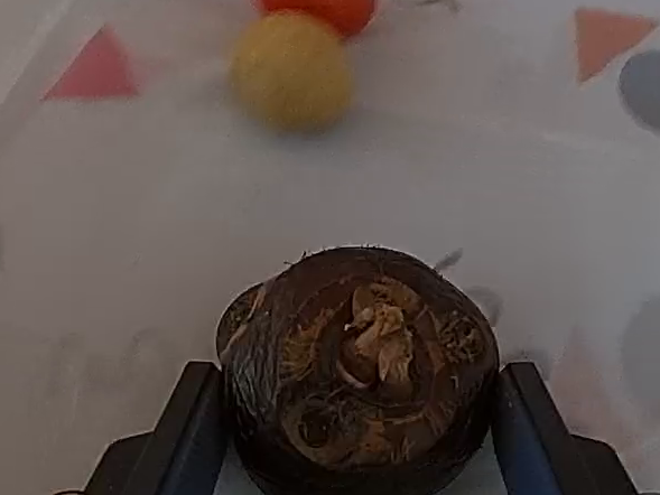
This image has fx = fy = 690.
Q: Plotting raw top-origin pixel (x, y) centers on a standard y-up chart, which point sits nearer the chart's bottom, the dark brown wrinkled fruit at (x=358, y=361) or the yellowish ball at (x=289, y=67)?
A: The yellowish ball.
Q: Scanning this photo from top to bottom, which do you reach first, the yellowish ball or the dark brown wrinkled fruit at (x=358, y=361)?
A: The yellowish ball.
